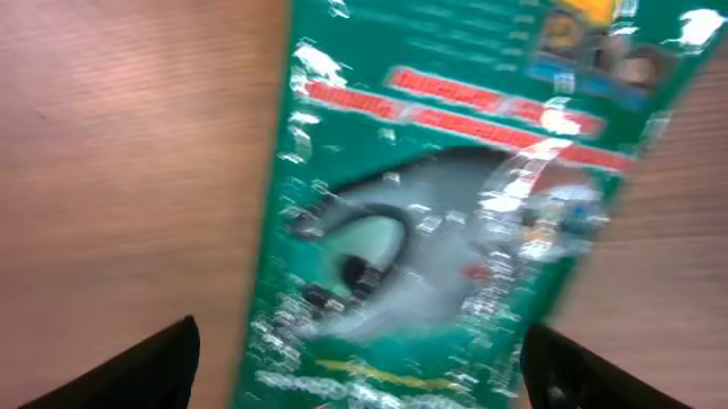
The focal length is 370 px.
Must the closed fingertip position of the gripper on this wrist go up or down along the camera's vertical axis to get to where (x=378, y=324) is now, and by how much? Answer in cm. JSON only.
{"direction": "down", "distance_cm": 2.2}

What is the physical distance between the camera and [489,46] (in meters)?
0.13

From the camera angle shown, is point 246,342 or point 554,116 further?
point 246,342

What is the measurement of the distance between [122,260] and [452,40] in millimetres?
163

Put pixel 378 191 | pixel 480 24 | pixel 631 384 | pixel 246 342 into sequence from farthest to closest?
1. pixel 246 342
2. pixel 378 191
3. pixel 480 24
4. pixel 631 384

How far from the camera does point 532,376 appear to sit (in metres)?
0.09

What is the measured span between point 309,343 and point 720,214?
19.1 centimetres

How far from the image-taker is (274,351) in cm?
17.9

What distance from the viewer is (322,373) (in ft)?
0.60

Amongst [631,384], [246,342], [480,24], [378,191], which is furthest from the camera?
[246,342]

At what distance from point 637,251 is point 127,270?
0.745 feet

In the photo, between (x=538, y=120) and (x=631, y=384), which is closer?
(x=631, y=384)

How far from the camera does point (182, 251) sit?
159mm

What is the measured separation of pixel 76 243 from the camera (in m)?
0.16

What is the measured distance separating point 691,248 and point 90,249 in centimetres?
26.5

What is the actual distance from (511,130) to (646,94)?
2.05 inches

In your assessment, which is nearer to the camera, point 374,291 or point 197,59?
point 197,59

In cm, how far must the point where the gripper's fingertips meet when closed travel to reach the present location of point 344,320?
8.2

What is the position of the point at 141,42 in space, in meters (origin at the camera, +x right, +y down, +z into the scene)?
(-0.078, -0.057, 0.130)

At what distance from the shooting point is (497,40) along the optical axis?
131mm

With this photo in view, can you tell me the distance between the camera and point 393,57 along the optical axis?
133 millimetres

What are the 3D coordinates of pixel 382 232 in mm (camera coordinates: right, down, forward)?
(9, 12, 157)

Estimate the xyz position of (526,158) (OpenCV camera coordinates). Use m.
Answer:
(0.066, -0.018, 0.147)

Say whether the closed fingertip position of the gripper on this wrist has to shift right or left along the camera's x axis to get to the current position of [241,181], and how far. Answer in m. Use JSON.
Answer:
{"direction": "left", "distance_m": 0.048}

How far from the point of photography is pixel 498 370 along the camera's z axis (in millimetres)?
185

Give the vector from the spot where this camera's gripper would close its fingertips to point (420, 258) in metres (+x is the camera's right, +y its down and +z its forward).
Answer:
(0.026, -0.011, 0.067)

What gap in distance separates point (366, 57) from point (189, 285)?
12.4 centimetres
